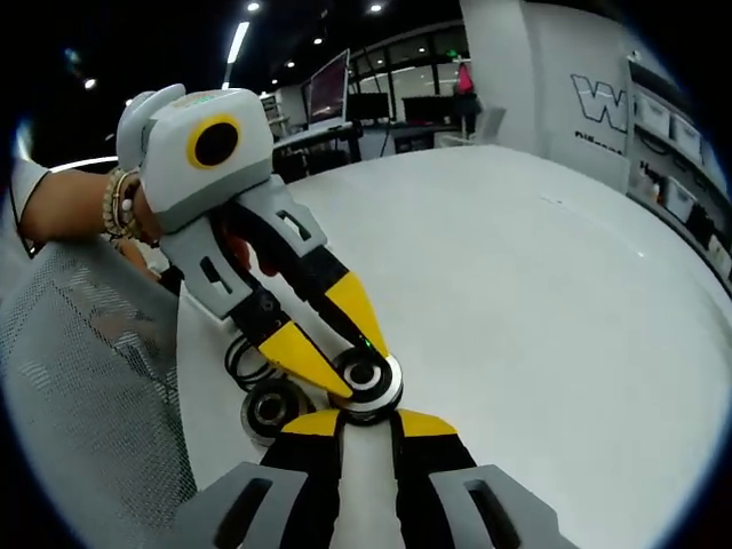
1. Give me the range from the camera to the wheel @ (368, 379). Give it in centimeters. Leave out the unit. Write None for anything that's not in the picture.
12
